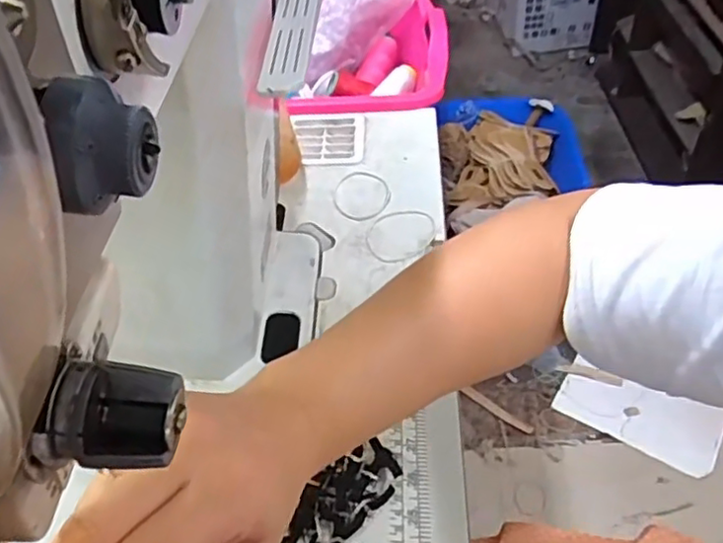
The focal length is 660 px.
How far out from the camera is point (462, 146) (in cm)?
153.3

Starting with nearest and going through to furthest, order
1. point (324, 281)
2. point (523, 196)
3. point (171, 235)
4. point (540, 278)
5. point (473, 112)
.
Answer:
1. point (540, 278)
2. point (171, 235)
3. point (324, 281)
4. point (523, 196)
5. point (473, 112)

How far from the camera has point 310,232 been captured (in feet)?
1.962

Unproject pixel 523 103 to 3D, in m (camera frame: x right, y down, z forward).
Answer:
(0.377, -0.393, 1.545)

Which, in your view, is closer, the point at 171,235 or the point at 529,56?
the point at 171,235

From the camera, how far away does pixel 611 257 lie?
31.0cm

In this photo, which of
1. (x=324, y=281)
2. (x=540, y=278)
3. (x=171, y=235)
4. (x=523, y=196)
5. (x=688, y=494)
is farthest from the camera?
(x=523, y=196)

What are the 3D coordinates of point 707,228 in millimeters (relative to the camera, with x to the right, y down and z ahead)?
(152, -19, 293)

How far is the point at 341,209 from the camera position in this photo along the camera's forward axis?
613 mm

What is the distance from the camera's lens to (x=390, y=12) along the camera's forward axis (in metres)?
0.918

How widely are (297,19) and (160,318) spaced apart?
8.35 inches

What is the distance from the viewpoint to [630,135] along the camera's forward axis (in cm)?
160.4

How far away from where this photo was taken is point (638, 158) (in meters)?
1.583

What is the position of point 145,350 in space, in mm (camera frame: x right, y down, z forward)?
(-152, 56, 458)

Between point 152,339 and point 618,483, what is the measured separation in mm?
988

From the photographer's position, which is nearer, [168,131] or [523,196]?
[168,131]

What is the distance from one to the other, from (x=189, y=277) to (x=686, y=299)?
282 millimetres

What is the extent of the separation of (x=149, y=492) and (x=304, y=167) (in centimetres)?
47.4

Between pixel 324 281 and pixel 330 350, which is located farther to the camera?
pixel 324 281

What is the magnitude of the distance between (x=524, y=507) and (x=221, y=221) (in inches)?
38.75

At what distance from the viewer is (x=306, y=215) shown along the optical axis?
2.016 feet

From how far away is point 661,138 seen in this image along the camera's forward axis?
1.533m

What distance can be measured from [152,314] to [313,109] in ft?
1.126
